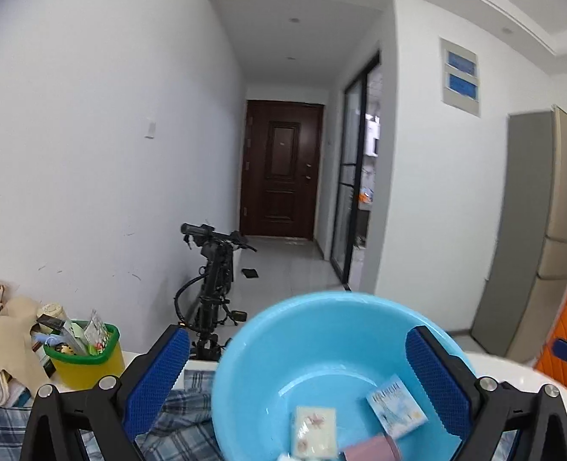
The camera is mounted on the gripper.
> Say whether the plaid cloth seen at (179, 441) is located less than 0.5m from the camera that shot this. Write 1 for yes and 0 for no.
1
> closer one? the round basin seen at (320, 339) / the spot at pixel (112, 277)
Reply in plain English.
The round basin seen at (320, 339) is closer.
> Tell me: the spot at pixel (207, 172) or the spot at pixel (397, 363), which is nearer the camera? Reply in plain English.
The spot at pixel (397, 363), I think.
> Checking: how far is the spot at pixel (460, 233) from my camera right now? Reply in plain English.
About 1.43m from the camera.
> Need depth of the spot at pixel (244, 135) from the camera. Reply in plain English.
Maybe 3.82m.
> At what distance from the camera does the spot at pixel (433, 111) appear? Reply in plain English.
The camera is 1.26m from the spot at pixel (433, 111).
